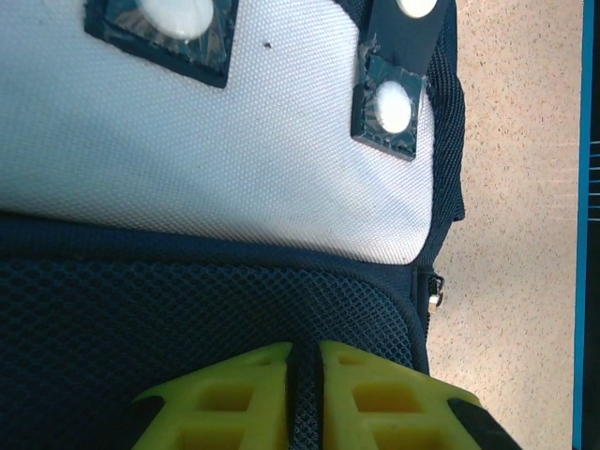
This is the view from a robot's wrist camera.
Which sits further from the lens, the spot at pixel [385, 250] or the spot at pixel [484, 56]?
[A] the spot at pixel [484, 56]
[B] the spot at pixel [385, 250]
A
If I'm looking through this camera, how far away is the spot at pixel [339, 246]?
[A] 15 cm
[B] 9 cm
B
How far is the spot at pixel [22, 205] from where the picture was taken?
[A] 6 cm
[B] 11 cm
A
